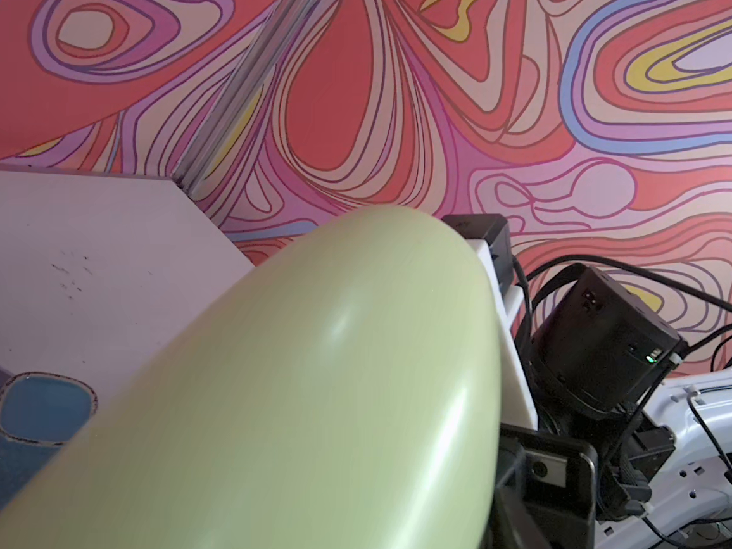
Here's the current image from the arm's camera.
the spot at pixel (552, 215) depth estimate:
0.658 m
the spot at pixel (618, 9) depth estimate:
0.584 m
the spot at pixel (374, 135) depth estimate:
0.744 m
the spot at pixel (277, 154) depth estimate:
0.814 m
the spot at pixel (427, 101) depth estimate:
0.702 m
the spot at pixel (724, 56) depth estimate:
0.545 m
